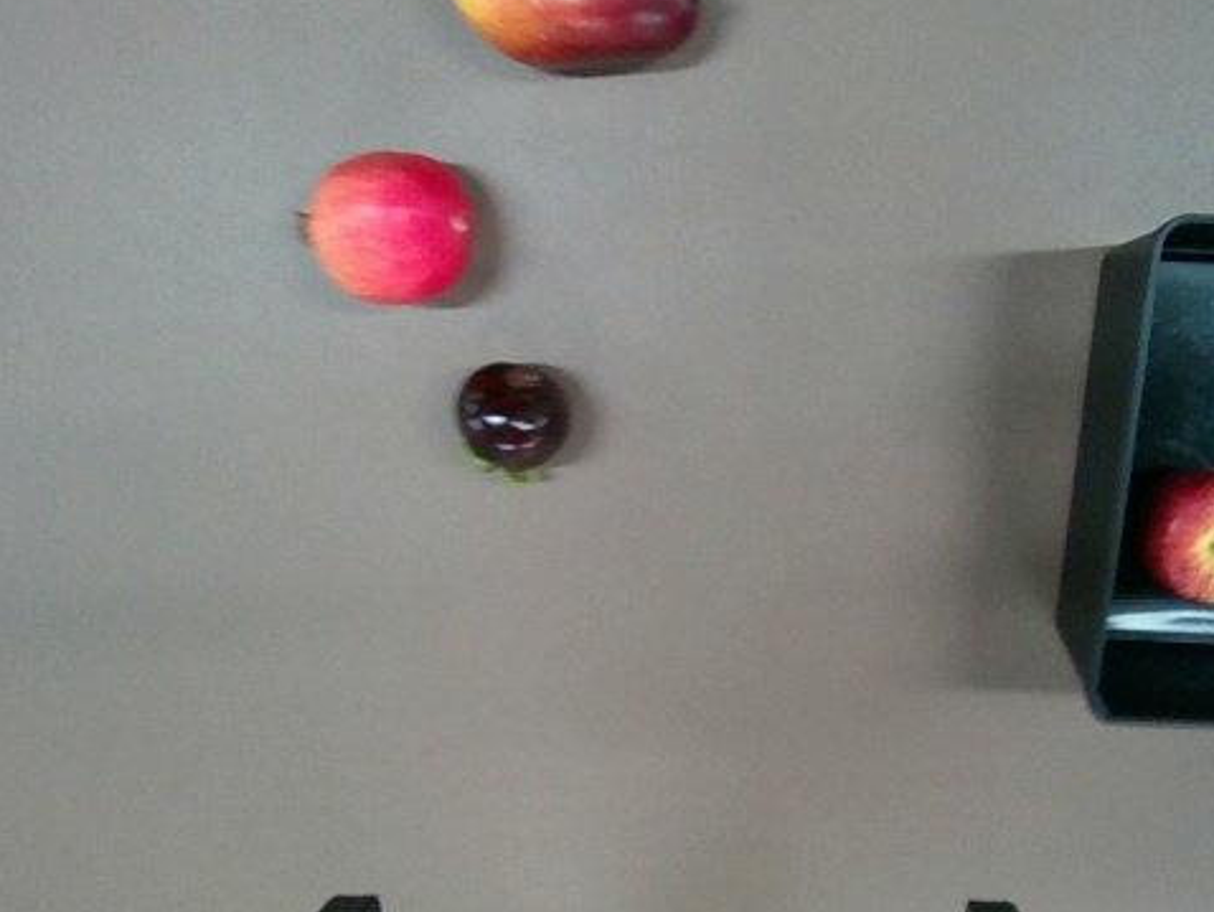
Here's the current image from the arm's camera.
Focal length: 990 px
If the camera pans right, will the uniformly red round fruit at (389, 214) drift toward the middle of the frame? -> No
To drag the uniformly red round fruit at (389, 214) toward the middle of the image, which side of it do you hold, left or right? -> Right
